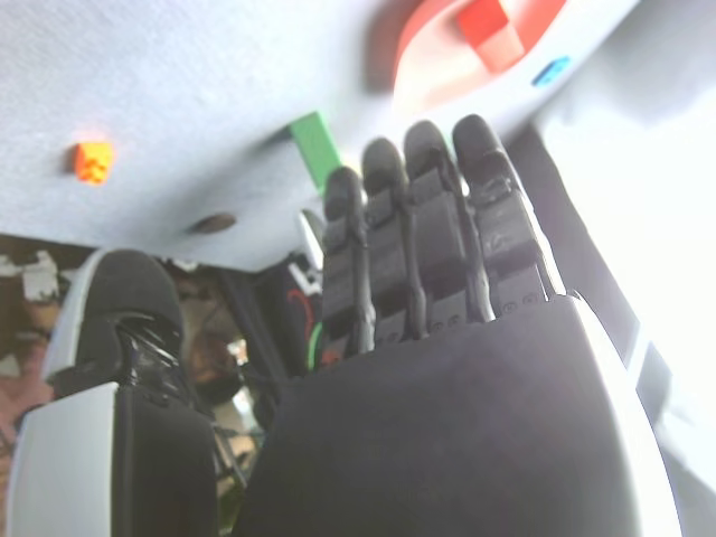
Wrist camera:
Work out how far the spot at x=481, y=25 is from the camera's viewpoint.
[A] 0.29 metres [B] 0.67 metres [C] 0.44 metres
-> A
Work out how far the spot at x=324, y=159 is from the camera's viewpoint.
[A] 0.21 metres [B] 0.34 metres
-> B
